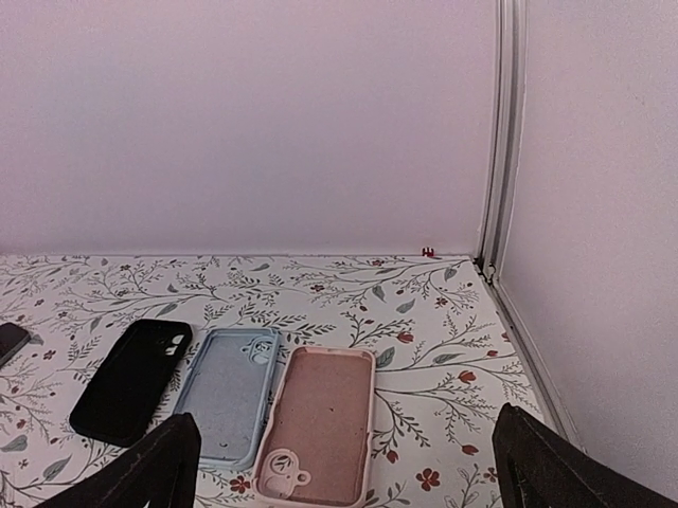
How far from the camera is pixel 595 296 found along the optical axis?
252 millimetres

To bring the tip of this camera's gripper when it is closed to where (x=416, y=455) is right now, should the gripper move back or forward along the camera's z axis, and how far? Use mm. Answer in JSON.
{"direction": "forward", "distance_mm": 129}

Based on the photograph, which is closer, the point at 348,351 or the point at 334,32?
the point at 348,351

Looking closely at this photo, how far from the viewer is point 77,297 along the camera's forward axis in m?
0.402

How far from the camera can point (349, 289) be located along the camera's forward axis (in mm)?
415

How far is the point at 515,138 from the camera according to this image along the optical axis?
40.3cm

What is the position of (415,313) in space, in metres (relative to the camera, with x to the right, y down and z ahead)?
(0.079, 0.065, 0.369)

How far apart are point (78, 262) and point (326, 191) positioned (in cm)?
42.7

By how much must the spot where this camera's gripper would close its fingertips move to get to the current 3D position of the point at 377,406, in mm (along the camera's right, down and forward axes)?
(28, 70, 173)

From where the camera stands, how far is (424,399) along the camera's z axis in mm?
269

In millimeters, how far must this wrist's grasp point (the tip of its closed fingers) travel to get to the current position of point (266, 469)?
164

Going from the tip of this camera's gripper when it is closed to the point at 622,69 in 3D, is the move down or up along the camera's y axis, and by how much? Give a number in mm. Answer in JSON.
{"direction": "up", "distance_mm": 192}

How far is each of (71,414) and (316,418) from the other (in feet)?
0.710

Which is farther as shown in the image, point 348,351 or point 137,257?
point 137,257

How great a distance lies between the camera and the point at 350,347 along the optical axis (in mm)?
329

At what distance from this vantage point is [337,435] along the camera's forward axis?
0.241 metres

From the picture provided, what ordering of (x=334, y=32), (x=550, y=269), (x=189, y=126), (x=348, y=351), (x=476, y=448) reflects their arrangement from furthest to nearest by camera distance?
(x=189, y=126), (x=334, y=32), (x=550, y=269), (x=348, y=351), (x=476, y=448)

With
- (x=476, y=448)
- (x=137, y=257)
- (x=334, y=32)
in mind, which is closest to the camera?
(x=476, y=448)

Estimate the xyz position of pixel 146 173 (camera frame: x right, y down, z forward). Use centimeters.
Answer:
(-28.5, -11.6, 47.0)

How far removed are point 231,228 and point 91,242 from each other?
278 mm

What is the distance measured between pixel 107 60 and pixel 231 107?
214 millimetres

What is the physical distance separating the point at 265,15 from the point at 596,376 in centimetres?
51.6

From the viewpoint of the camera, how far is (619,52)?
0.627ft

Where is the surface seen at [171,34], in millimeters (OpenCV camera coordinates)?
(-223, -286, 380)

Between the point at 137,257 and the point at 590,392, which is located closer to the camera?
the point at 590,392

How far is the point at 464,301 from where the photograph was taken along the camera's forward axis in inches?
15.15

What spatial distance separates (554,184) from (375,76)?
244 millimetres
